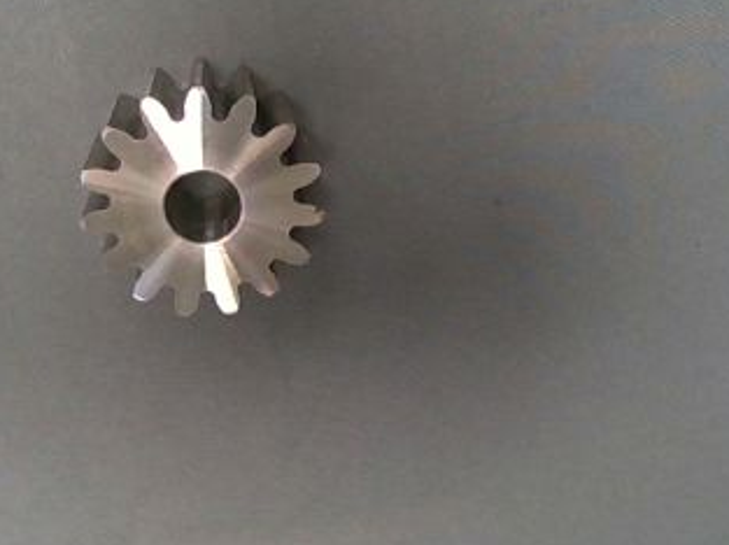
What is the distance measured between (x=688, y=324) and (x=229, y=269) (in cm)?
13.8

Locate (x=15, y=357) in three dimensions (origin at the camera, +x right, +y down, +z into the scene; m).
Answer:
(-0.092, 0.022, 0.235)

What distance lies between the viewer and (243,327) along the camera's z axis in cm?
24.2

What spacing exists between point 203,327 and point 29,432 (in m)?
0.06

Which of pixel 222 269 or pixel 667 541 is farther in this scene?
pixel 667 541

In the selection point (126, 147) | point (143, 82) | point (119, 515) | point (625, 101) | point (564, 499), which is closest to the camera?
point (126, 147)

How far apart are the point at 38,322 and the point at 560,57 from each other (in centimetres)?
14.8

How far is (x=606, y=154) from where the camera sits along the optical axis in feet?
0.78

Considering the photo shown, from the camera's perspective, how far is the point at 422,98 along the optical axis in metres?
0.22

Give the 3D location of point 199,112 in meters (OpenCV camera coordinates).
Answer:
(-0.034, -0.033, 0.185)

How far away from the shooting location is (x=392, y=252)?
9.42 inches

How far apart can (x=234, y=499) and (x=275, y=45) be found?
131 mm

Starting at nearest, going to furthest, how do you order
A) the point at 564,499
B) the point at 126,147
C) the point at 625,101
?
the point at 126,147, the point at 625,101, the point at 564,499

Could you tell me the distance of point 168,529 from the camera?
0.871ft

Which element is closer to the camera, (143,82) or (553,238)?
(143,82)

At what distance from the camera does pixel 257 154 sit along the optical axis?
0.19m

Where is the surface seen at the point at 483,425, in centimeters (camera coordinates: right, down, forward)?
(3.4, 4.4, 26.6)

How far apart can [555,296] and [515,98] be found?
5.8 centimetres

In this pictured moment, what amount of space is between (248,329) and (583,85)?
107mm

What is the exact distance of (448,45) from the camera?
220 mm

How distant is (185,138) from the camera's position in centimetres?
18.7

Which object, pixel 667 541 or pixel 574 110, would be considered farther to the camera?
pixel 667 541

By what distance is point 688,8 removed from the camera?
22.5 centimetres
